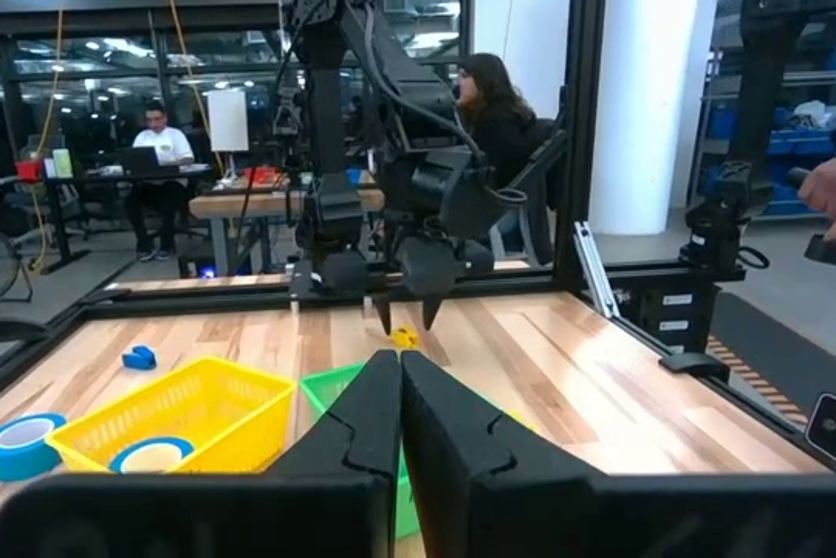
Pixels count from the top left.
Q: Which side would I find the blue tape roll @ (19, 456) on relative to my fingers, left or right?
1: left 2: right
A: 1
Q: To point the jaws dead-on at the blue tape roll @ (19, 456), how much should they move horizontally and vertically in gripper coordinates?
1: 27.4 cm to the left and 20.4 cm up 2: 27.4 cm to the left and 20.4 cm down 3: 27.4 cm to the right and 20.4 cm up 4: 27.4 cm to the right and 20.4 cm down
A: 2
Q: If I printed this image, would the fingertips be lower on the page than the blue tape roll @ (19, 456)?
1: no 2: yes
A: 1
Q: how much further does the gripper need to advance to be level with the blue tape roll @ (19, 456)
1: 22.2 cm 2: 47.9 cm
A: 1
